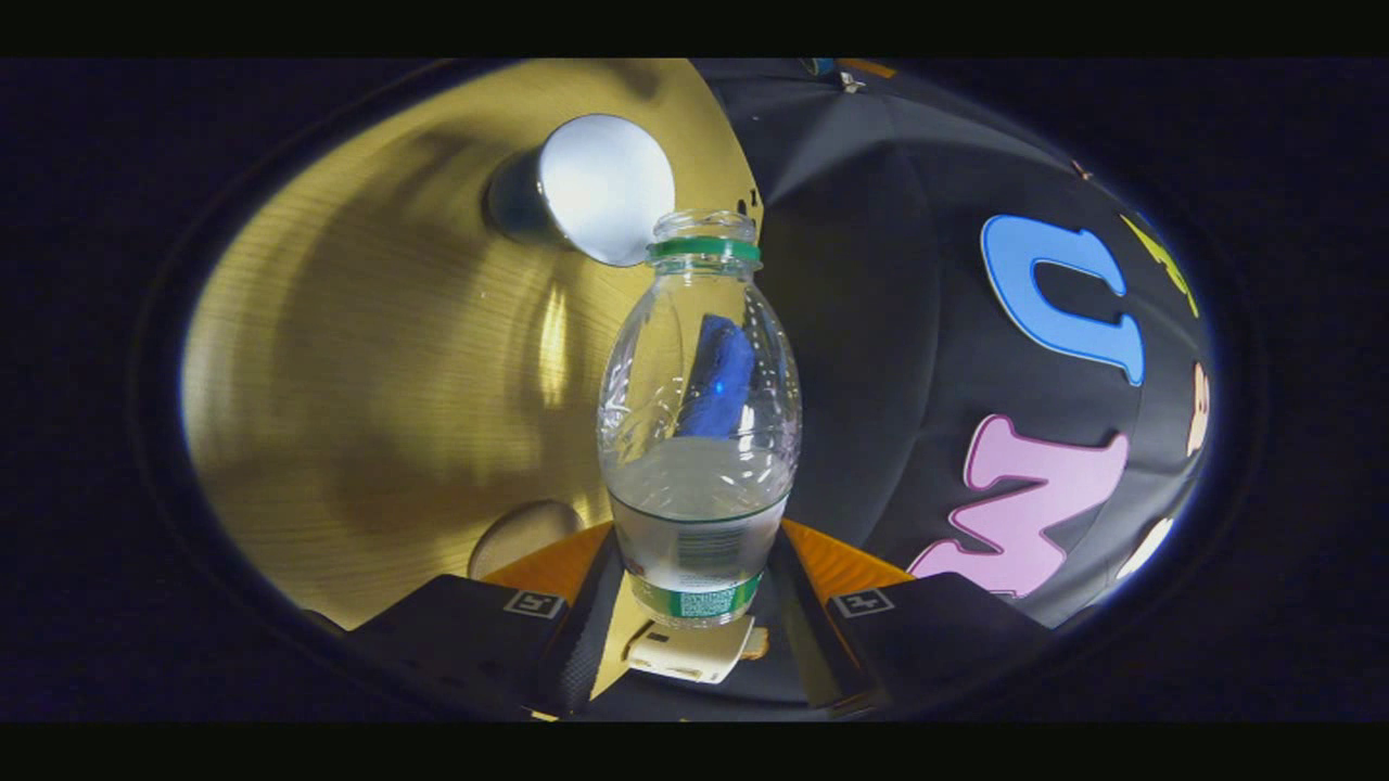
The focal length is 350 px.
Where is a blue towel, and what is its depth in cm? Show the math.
Pixel: (721, 375)
Edges: (692, 374), (747, 388)
Size in the image = √((747 - 692)² + (388 - 374)²) = 57 px
Real size ≈ 1.5 cm
Depth = focal length · real size / size in the image = 350 · 1.5 / 57 = 9.2 cm
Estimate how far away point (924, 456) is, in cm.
38.1
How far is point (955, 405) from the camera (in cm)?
35.9
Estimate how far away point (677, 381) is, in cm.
8.9
